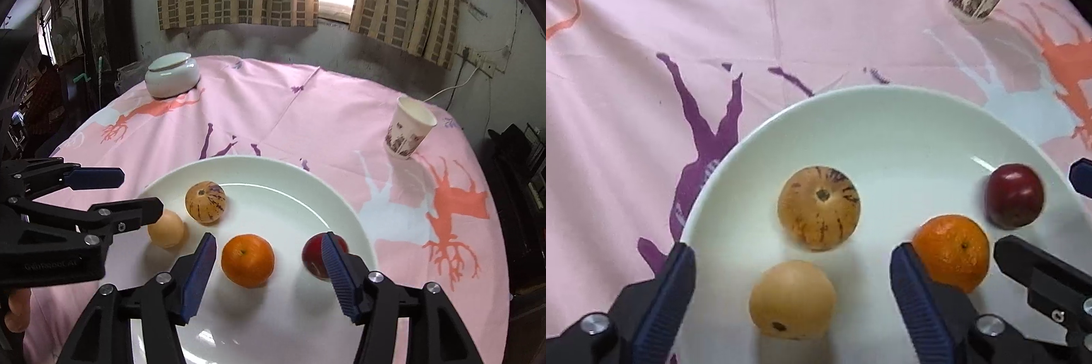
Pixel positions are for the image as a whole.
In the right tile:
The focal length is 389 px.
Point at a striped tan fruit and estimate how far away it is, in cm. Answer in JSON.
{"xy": [818, 207], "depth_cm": 18.2}
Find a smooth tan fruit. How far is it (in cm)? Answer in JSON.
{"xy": [792, 299], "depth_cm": 15.4}
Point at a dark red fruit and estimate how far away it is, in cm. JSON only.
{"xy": [1014, 195], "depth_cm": 20.0}
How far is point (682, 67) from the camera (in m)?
0.271
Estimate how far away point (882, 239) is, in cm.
21.1
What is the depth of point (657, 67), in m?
0.266
